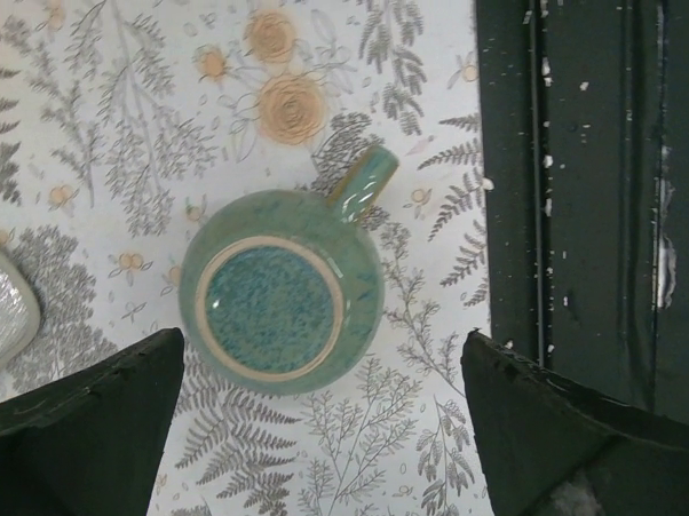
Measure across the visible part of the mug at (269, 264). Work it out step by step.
Actual size ≈ 9.5 cm
Edge pixels: (186, 256), (383, 276)
Size in pixels = √((383 - 186)² + (276 - 256)²) = 198 px
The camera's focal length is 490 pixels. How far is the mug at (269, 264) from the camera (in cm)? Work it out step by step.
Depth = focal length × actual size / size in pixels = 490 × 9.5 / 198 = 23.5 cm
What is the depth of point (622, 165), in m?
0.28
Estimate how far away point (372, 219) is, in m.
0.30
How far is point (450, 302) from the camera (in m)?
0.31
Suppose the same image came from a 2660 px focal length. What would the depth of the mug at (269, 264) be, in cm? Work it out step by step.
Depth = focal length × actual size / size in pixels = 2660 × 9.5 / 198 = 127.6 cm
